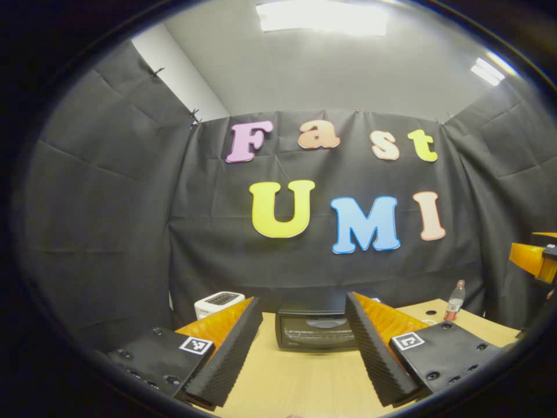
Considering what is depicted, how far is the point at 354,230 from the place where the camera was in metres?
0.895

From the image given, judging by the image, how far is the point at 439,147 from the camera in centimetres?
93.8

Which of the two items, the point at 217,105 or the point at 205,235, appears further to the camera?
the point at 217,105

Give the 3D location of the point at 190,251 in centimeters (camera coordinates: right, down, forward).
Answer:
(-52.2, 27.6, 97.3)

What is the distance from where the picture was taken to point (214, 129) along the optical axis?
1.235 meters

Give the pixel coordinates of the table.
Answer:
(297, 383)

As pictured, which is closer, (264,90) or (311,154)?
(311,154)

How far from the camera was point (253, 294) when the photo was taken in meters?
0.892

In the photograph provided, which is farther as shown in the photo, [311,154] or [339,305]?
[311,154]

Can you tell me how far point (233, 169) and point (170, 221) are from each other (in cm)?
53.7

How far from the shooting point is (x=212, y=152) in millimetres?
1176

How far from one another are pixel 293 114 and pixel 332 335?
143.8cm

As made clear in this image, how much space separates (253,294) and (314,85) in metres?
2.519

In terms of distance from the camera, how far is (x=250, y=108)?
95.54 inches

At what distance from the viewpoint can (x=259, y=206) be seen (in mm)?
1004

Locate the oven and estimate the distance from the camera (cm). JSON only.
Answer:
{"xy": [315, 330], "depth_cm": 46.1}

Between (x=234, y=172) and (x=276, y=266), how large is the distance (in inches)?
26.23

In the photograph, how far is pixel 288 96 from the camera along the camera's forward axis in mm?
2104

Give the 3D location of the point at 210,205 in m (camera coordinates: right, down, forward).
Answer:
(-0.400, -0.023, 1.047)
